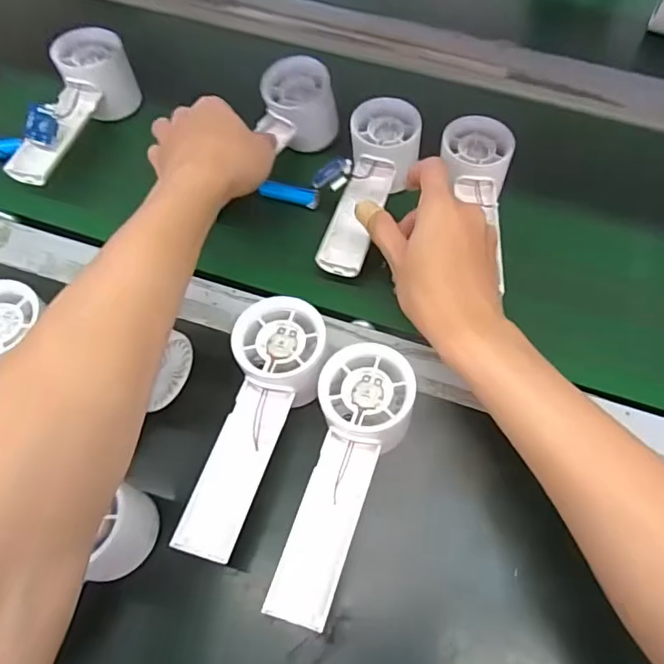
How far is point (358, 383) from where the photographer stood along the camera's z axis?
1.057 feet

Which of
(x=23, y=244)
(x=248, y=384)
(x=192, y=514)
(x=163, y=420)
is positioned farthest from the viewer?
(x=23, y=244)

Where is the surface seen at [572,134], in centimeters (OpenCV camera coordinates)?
(32.4, -26.4, 68.2)

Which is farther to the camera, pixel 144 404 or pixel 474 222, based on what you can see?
pixel 474 222

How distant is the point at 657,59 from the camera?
0.601 m

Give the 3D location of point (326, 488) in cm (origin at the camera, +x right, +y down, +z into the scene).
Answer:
(-0.2, 9.3, 30.7)

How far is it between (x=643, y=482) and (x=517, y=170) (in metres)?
0.603

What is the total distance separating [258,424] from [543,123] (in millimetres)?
596

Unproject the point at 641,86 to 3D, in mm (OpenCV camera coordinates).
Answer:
(315, -249, 512)

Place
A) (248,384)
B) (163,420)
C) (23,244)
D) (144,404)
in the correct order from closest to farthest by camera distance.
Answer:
1. (144,404)
2. (248,384)
3. (163,420)
4. (23,244)

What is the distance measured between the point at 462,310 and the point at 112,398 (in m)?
0.186

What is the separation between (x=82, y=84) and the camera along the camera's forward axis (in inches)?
19.82

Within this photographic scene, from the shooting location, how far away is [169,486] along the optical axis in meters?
0.379

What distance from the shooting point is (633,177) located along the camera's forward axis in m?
0.676

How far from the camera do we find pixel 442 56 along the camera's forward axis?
1.900ft

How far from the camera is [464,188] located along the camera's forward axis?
0.426m

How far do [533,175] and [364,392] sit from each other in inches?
21.59

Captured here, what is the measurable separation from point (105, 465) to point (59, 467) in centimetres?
2.3

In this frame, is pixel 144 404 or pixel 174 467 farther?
pixel 174 467

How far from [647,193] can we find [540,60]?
10.30 inches

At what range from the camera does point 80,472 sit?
0.219 metres

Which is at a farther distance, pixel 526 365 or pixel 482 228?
pixel 482 228

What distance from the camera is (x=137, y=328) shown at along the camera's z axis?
26.4 cm
